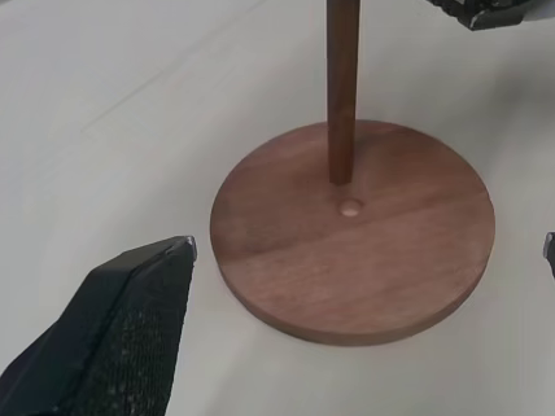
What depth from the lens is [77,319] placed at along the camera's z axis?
0.229ft

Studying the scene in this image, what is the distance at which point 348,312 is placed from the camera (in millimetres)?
206

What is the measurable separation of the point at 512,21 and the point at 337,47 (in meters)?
0.073

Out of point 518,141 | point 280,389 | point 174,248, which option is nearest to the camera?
point 174,248

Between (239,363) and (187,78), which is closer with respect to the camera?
(239,363)

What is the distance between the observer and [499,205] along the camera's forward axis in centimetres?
26.0

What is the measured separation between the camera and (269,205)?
0.250m

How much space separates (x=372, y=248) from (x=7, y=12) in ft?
1.368

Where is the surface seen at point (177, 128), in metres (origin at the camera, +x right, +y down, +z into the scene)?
(-0.062, -0.050, 0.330)

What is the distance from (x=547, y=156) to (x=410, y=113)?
0.086 meters

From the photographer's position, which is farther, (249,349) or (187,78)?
(187,78)

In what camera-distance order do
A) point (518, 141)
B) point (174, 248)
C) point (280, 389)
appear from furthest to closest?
1. point (518, 141)
2. point (280, 389)
3. point (174, 248)

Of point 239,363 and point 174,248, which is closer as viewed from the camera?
point 174,248

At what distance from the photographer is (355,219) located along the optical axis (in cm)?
23.8

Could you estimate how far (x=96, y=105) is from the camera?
361 millimetres

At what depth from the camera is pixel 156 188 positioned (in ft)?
0.964

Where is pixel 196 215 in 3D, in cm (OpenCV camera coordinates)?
(-4.1, 0.4, 27.3)

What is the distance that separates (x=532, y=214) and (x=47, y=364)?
24.8cm

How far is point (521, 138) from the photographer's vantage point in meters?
0.291

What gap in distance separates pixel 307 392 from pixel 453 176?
124 millimetres

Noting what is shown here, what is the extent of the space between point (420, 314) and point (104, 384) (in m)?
0.160

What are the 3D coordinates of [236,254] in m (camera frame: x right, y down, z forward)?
(-0.018, 0.021, 0.233)

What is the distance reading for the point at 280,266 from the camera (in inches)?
8.89
